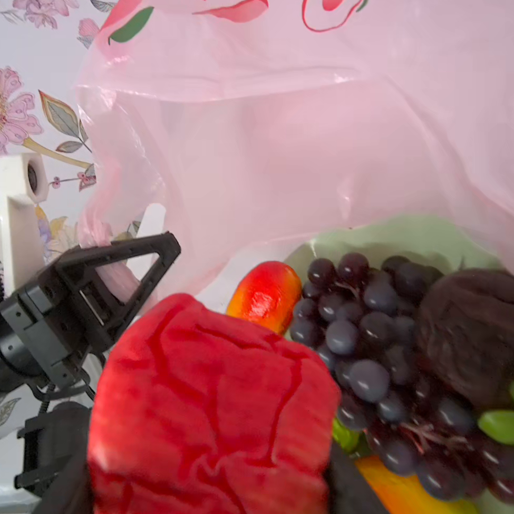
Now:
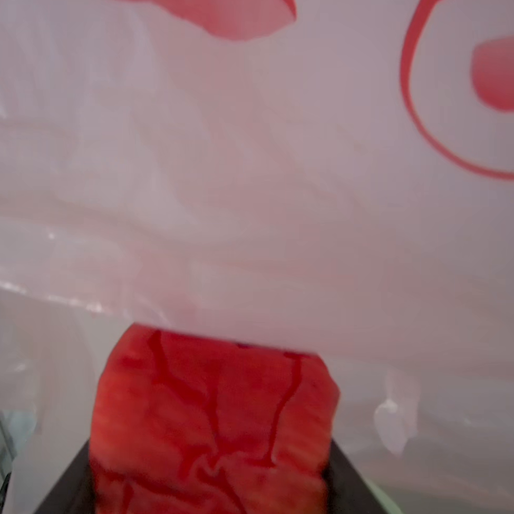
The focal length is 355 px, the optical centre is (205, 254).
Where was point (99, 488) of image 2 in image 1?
on the gripper
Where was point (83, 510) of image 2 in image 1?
on the gripper
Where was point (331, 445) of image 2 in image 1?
on the gripper
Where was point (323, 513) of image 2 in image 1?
on the gripper
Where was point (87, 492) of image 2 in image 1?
on the gripper
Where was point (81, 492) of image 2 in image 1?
on the gripper
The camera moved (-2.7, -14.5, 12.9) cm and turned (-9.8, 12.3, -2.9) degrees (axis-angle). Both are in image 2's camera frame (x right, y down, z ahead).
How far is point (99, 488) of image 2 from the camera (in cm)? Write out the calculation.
Same point in image 1: it moves with the camera, so can't triangulate
Depth ≈ 7.5 cm
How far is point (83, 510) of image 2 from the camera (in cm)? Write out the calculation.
Same point in image 1: it moves with the camera, so can't triangulate
Depth ≈ 7.5 cm
